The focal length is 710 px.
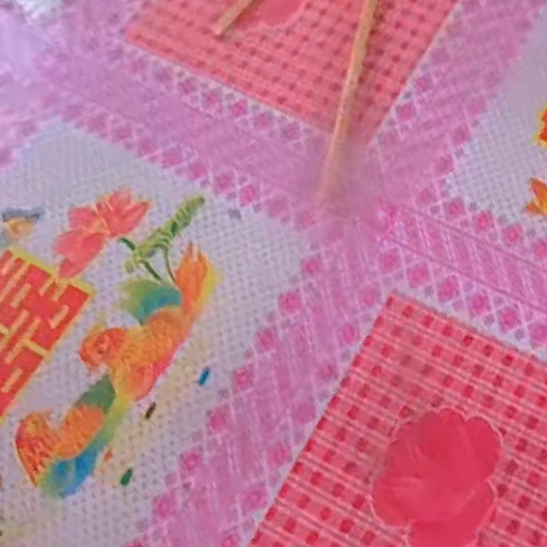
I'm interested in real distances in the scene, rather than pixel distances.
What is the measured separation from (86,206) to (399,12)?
0.307 metres

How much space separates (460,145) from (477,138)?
0.64 inches

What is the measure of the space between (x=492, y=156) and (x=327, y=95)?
141mm

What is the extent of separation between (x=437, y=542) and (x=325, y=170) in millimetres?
280

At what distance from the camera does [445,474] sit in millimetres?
441

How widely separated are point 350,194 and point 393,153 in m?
0.049

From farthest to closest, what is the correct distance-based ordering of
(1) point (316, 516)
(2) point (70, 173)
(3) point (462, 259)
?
(2) point (70, 173) → (3) point (462, 259) → (1) point (316, 516)

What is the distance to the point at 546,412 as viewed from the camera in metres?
0.448

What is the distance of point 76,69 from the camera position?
23.94 inches

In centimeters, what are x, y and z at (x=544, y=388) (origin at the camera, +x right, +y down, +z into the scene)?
(18.3, 7.8, 45.6)

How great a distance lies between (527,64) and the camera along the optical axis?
0.571m

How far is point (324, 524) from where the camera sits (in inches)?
17.22

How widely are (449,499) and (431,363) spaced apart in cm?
9.1

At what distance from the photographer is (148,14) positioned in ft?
2.062

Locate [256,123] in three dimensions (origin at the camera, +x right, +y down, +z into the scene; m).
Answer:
(-0.012, -0.118, 0.567)

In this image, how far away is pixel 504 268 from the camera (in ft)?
1.631

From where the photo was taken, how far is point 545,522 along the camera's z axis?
41.8 centimetres

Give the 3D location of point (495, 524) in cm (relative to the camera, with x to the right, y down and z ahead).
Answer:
(13.8, 15.7, 42.3)

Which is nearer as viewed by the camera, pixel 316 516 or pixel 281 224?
pixel 316 516

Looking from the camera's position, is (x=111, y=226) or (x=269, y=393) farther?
(x=111, y=226)

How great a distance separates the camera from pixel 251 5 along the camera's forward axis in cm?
62.8

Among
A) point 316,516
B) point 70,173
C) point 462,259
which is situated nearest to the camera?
point 316,516

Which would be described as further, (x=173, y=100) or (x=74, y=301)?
(x=173, y=100)
